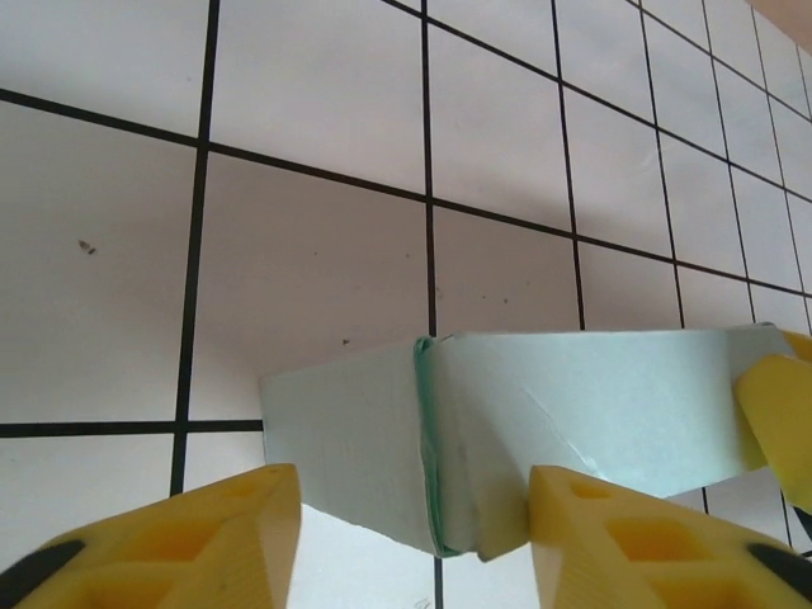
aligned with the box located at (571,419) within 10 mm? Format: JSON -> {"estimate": false}
